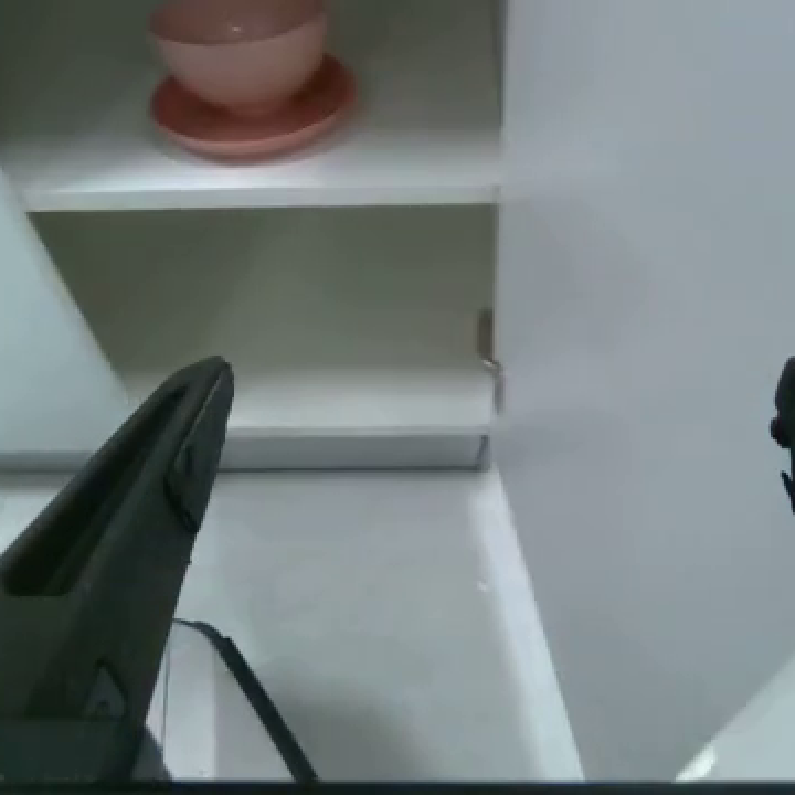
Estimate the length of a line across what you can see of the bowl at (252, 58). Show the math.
Real span ≈ 11.8 cm
Edges: (164, 58), (321, 58)
Apparent span = 321 - 164 = 157 px
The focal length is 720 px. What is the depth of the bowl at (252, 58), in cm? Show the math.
Depth = focal length * real span / apparent span = 720 * 11.8 / 157 = 54.1 cm
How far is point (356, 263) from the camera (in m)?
0.848
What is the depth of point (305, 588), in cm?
75.4
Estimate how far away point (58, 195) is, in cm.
52.5
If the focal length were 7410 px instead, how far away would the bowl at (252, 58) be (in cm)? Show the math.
Depth = focal length * real span / apparent span = 7410 * 11.8 / 157 = 556.9 cm
